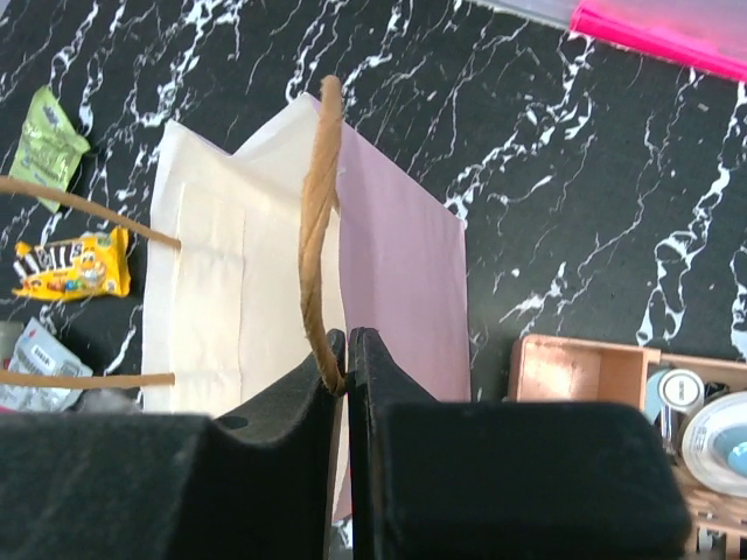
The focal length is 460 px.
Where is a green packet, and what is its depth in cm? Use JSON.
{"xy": [50, 151], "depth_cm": 44.0}
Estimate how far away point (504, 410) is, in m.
0.034
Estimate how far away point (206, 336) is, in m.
0.202
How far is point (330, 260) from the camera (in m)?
0.166
